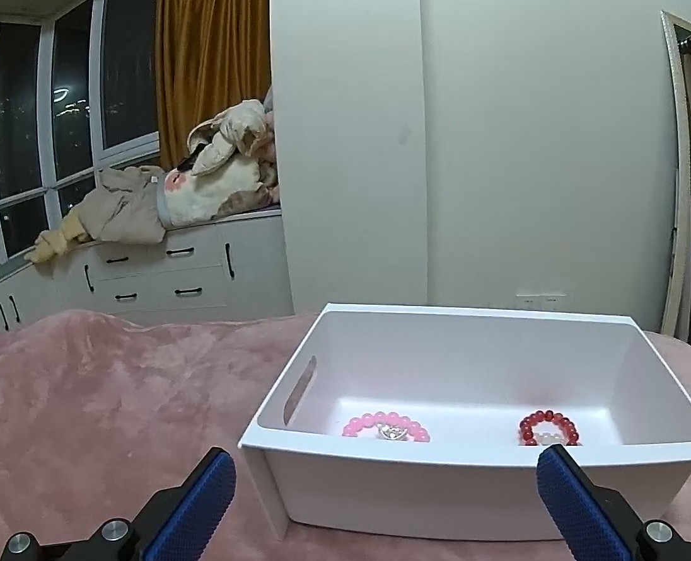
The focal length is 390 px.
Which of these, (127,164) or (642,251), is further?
(127,164)

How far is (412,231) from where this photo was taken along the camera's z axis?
998 millimetres

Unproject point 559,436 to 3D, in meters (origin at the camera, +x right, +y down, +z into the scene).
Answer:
(0.187, 0.132, 0.281)

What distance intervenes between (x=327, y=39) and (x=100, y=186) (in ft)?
4.33

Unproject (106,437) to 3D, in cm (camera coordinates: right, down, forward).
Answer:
(-25.6, 15.0, 32.6)

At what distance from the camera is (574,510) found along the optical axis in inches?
2.89

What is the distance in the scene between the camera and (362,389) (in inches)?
14.36

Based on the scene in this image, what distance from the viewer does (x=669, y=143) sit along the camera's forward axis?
0.87 m

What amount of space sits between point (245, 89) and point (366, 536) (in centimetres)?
192.2

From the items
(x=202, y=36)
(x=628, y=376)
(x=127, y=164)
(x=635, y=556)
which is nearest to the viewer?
(x=635, y=556)

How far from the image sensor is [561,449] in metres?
0.09

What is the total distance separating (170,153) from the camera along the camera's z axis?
72.00 inches

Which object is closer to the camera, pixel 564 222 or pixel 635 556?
pixel 635 556

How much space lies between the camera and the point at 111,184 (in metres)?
1.54

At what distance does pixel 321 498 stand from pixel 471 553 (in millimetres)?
108

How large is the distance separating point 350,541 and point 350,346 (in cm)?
17.5

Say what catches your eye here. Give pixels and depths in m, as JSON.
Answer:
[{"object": "bed", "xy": [62, 413], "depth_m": 0.352}, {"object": "single white bin", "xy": [473, 495], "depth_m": 0.183}]

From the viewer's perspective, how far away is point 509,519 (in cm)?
18.7
